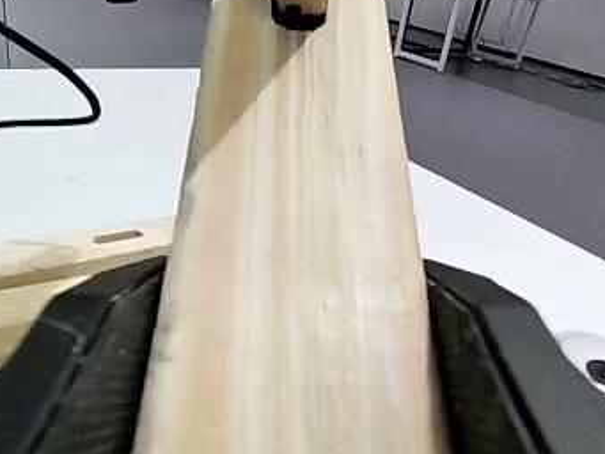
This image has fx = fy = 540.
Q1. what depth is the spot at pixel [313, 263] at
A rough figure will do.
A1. 0.08 m.

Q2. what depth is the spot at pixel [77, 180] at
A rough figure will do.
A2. 0.43 m.

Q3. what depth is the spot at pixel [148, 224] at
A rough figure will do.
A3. 0.35 m.

